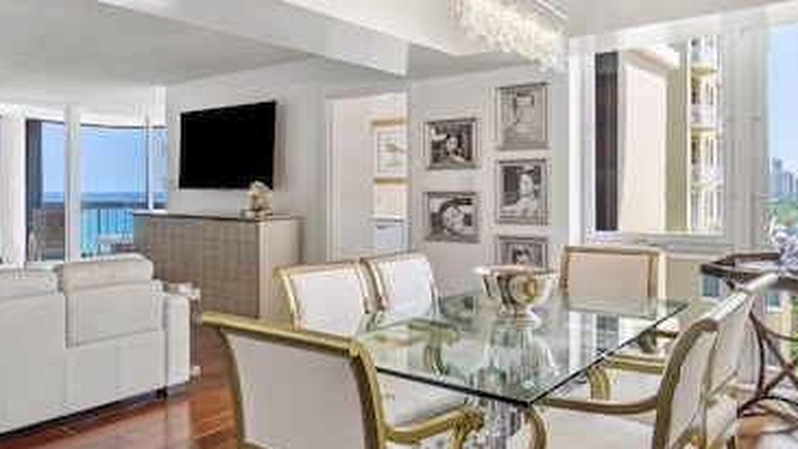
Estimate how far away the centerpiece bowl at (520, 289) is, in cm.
280.9
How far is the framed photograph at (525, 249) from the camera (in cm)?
475.8
